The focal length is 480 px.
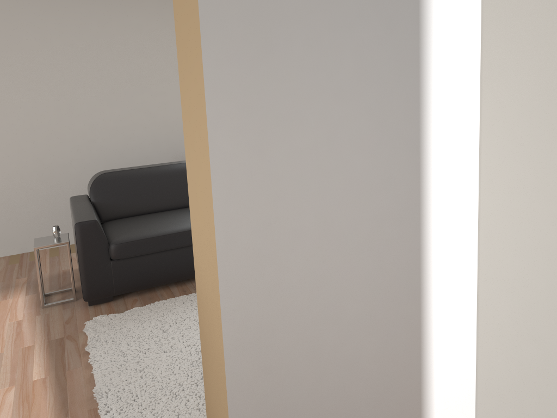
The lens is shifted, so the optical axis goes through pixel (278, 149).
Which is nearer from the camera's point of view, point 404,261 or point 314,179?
point 314,179

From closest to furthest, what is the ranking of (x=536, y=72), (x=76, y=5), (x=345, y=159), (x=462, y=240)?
(x=536, y=72), (x=345, y=159), (x=462, y=240), (x=76, y=5)

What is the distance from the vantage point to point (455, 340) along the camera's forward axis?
170 centimetres

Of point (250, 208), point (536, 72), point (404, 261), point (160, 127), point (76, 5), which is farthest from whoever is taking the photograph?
point (160, 127)

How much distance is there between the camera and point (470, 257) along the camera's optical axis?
1680 mm

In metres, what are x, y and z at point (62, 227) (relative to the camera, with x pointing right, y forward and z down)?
(-2.18, 4.83, 0.78)

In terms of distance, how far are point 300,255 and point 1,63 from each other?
165 inches

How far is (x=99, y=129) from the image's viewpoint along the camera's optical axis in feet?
16.0

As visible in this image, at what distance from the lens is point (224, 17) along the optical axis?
1.20 meters

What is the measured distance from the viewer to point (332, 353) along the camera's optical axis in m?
1.47

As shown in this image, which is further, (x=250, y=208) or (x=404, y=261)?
(x=404, y=261)

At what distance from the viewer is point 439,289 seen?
5.36ft

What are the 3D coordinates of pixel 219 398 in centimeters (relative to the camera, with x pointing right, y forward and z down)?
(-17, 141, 73)

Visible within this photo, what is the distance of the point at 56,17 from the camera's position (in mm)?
4585

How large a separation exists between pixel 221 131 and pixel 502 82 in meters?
0.80

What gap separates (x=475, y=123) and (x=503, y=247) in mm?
1149

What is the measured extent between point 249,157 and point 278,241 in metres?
0.26

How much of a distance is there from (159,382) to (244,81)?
1990 millimetres

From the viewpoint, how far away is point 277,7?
126 centimetres

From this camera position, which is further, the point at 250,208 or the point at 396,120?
the point at 396,120

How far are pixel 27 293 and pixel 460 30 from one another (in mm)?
3726

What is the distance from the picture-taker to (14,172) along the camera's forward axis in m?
4.59

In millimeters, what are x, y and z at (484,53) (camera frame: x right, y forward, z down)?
(237, 551, -111)
